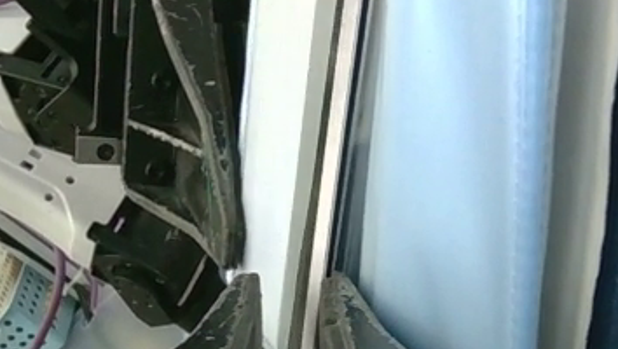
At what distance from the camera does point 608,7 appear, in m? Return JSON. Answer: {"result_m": 0.094}
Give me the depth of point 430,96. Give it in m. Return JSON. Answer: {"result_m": 0.117}
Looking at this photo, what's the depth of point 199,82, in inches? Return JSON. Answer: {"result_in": 8.4}
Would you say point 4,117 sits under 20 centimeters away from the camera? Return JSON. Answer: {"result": false}
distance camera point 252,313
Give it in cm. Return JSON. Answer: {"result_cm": 11.9}
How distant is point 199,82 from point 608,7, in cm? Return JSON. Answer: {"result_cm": 13.7}
